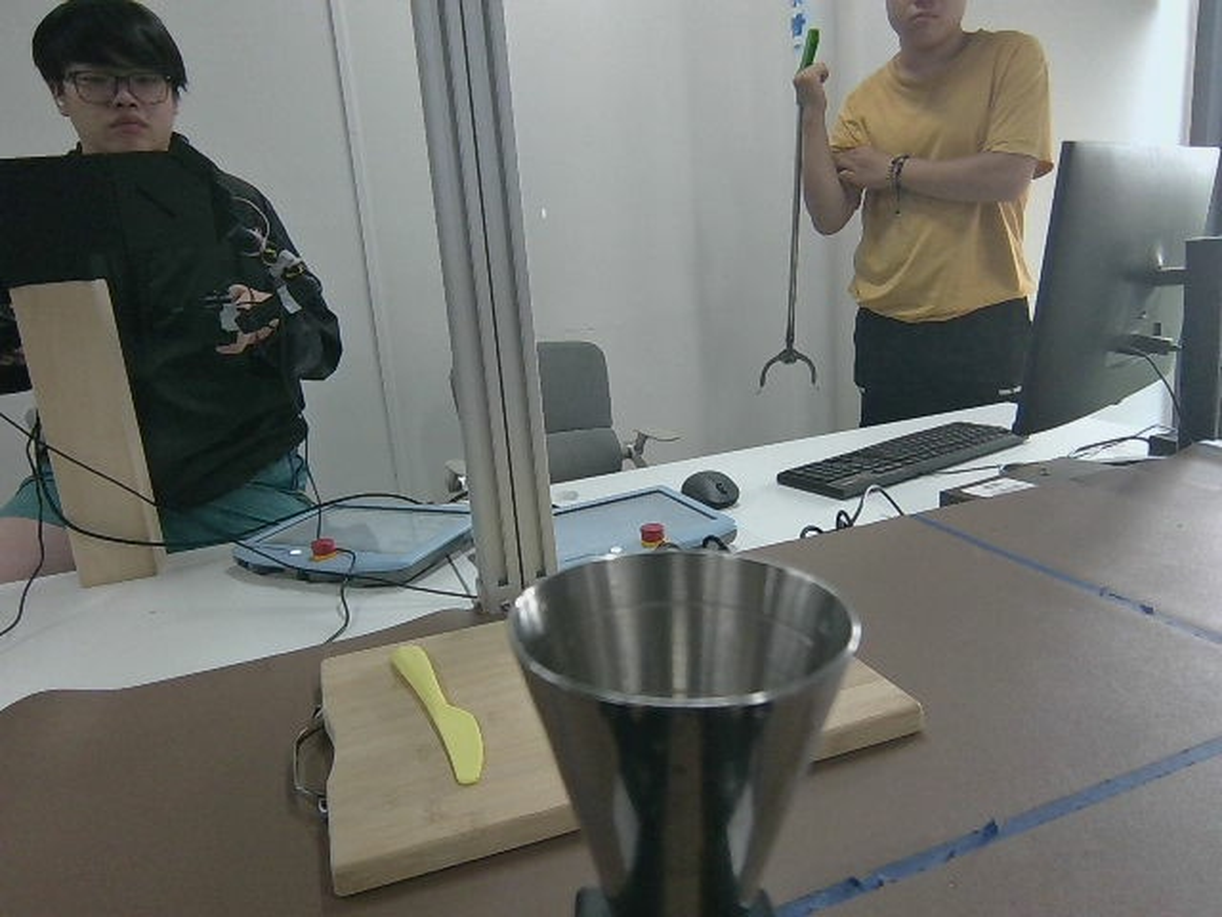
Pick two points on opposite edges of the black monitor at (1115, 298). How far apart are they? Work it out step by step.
Actual span ≈ 31.0 cm
Opposite edges: (1096, 410), (1141, 146)
Span in the image = √((1141 - 1096)² + (410 - 146)²) = 268 px
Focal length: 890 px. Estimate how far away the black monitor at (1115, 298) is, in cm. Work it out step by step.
Distance = focal length · actual span / span in the image = 890 · 31.0 / 268 = 102.9 cm
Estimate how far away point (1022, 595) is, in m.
0.682
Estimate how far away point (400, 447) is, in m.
2.581
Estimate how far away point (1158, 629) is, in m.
0.611
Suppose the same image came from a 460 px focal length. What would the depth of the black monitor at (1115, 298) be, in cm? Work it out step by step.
Distance = focal length · actual span / span in the image = 460 · 31.0 / 268 = 53.2 cm
